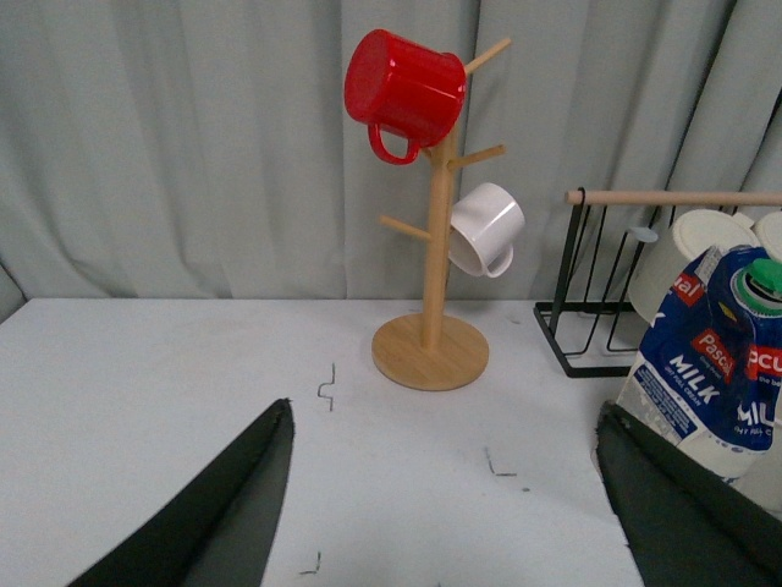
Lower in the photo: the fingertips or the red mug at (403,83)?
The fingertips are lower in the photo.
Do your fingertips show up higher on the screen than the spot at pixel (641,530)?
Yes.
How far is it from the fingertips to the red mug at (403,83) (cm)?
29.8 centimeters in a straight line.
